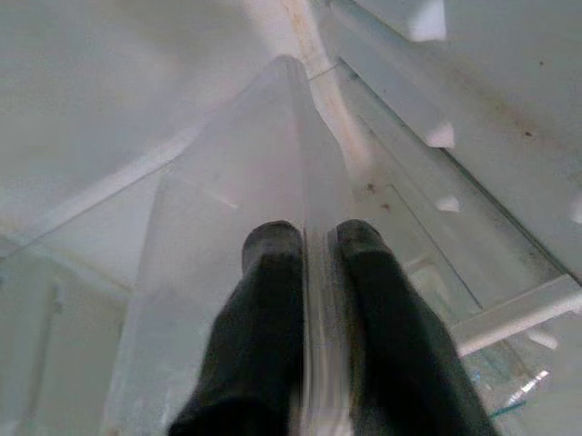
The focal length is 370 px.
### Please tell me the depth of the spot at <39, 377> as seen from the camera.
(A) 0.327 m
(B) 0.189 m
A

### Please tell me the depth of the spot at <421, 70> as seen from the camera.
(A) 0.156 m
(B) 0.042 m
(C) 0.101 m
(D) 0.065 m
A

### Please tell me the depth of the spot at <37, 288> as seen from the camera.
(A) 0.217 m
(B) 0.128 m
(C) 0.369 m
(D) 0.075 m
C

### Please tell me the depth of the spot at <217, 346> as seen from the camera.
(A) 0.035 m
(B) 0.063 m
B

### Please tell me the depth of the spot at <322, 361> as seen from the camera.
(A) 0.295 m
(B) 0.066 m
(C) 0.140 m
B

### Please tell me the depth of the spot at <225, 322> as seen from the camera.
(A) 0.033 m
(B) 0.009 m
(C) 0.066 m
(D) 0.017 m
C

